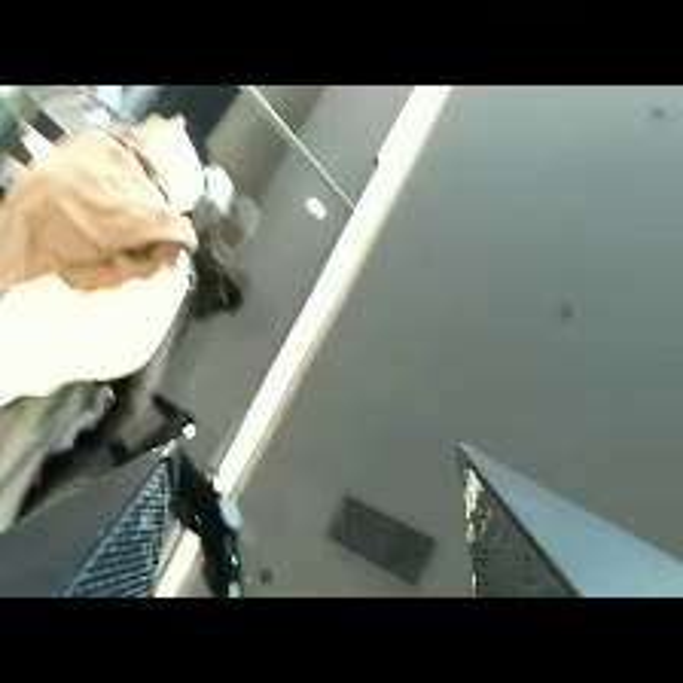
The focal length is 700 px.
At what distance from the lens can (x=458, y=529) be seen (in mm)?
474

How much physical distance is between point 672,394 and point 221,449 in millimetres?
369

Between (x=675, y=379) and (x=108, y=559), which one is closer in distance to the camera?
(x=108, y=559)

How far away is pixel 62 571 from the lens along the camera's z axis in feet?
0.355

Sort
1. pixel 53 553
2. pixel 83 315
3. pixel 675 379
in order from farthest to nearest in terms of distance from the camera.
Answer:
pixel 83 315, pixel 675 379, pixel 53 553

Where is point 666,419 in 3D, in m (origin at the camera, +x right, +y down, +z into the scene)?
(0.226, 0.025, 0.429)

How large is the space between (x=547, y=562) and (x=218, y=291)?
63.2cm

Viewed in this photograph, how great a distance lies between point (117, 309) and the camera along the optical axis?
2.136ft

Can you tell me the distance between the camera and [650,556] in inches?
4.37

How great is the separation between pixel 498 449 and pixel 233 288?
348mm

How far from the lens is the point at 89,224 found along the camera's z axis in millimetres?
677

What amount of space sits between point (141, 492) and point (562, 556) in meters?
0.079

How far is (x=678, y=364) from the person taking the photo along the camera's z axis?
43.7 cm

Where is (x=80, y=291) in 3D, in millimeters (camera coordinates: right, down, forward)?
(-211, -86, 683)

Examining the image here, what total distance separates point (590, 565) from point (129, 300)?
590 millimetres

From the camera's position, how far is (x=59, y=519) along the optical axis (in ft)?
0.403

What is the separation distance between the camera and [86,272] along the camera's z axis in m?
0.680

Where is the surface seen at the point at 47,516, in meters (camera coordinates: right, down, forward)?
(-0.044, 0.025, 0.124)

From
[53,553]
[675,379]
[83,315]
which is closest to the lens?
[53,553]

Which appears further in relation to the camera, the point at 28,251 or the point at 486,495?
the point at 28,251

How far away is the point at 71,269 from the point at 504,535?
0.628 m

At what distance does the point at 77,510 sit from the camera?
0.415ft
